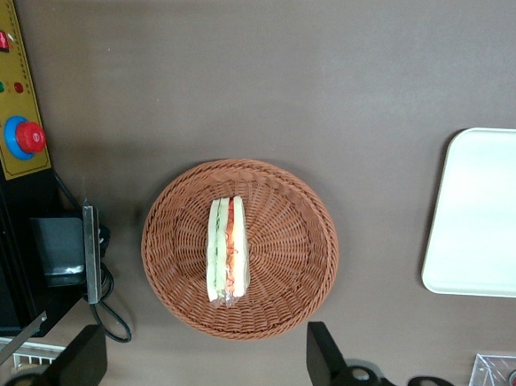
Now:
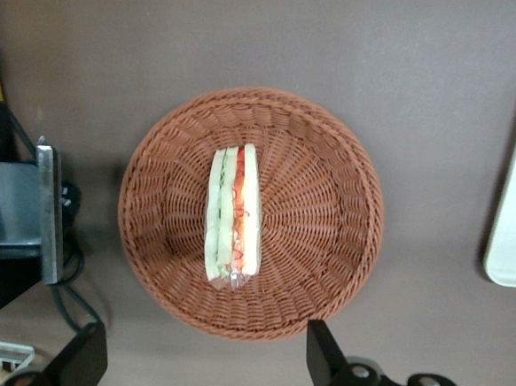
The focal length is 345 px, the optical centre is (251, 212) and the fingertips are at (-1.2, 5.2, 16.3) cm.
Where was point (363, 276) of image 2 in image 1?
[325, 291]
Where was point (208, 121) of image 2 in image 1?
[206, 180]
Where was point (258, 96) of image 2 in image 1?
[242, 165]
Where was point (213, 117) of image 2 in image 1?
[209, 178]
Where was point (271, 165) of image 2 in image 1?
[255, 210]
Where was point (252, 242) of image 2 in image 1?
[240, 272]
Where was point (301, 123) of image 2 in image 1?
[275, 182]
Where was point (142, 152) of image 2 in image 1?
[158, 206]
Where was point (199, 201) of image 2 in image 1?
[201, 236]
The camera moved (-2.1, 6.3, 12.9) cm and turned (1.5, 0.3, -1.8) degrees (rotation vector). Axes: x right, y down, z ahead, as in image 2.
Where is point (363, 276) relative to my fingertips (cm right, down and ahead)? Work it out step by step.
Same point in image 1: (325, 291)
Lens distortion: small
Without the rotation = (325, 291) rotated by (-1.5, -0.3, 1.8) degrees = (321, 303)
Disparity in x = 321 - 363 = -42 px
Pixels from centre = 321 - 251 = 70 px
Depth = (focal length × move right - pixels from centre × move ahead) / disparity = (345 × (-2.1) - 70 × 12.9) / (-42) = (-724.5 - 903) / (-42) = -1627.5 / (-42) = 38.8 cm
Right of the camera = (x - centre x) × depth / focal length = (363 - 251) × 38.8 / 345 = 12.6 cm
Down from the camera = (y - centre y) × depth / focal length = (276 - 212) × 38.8 / 345 = 7.2 cm
From the fingertips = (right, down, depth) - fingertips = (12.6, 7.2, 38.8) - (-1.2, 5.2, 16.3) = (13.8, 2.0, 22.5) cm
If I closed now, would that point be between the fingertips? no
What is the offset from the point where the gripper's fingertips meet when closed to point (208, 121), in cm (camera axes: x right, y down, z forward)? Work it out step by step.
Same point in image 1: (206, 180)
Lens distortion: small
Without the rotation = (206, 180) rotated by (-1.5, -0.3, 1.8) degrees = (205, 188)
Disparity in y = 188 - 121 = 67 px
Pixels from centre = 188 - 212 = -24 px
Depth = (focal length × move down - pixels from centre × move ahead) / disparity = (345 × 6.3 - (-24) × 12.9) / 67 = (2173.5 - (-309.6)) / 67 = 2483.1 / 67 = 37.1 cm
Right of the camera = (x - centre x) × depth / focal length = (208 - 251) × 37.1 / 345 = -4.6 cm
Down from the camera = (y - centre y) × depth / focal length = (121 - 212) × 37.1 / 345 = -9.8 cm
From the fingertips = (right, down, depth) - fingertips = (-4.6, -9.8, 37.1) - (-1.2, 5.2, 16.3) = (-3.4, -15.0, 20.8) cm
If I closed now, would that point be between the fingertips? no
